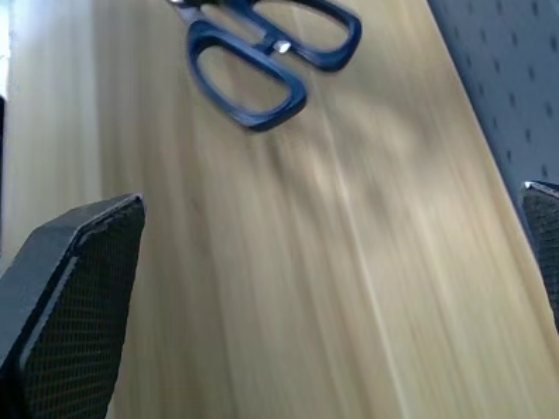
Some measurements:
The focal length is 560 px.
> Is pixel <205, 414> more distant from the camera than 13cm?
yes
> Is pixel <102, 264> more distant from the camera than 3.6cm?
yes
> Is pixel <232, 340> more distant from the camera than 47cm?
no
